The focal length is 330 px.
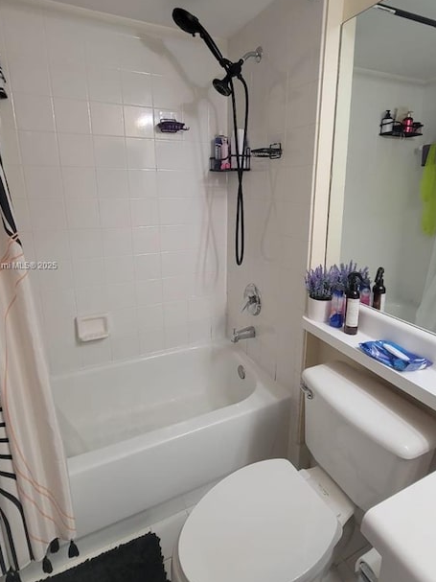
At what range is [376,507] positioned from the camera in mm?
555

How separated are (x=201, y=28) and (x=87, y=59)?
601mm

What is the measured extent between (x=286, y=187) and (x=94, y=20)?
1160 millimetres

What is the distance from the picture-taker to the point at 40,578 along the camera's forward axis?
1.34 meters

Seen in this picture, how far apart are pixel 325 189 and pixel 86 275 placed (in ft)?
4.16

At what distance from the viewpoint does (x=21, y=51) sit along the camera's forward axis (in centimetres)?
139

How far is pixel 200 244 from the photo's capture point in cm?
196

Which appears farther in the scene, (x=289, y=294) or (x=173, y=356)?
(x=173, y=356)

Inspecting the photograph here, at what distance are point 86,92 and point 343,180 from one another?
1.25m

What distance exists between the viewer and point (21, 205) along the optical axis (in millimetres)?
1576

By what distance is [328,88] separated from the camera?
114cm

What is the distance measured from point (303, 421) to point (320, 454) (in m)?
0.36

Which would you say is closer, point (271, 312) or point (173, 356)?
point (271, 312)

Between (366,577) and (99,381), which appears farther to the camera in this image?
(99,381)

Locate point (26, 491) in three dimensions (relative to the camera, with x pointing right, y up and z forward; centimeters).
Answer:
(-59, -62, 113)

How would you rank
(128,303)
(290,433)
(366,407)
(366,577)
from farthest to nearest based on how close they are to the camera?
(128,303) → (290,433) → (366,407) → (366,577)

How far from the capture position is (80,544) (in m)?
1.39

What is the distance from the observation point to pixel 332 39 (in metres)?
1.09

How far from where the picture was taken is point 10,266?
928 mm

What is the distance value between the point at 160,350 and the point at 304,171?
4.38ft

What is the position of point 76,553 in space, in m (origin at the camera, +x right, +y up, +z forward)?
(-0.50, -0.93, 1.30)

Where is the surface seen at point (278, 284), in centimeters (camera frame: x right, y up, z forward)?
(29, 4, 155)

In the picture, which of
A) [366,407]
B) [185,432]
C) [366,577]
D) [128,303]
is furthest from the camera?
[128,303]
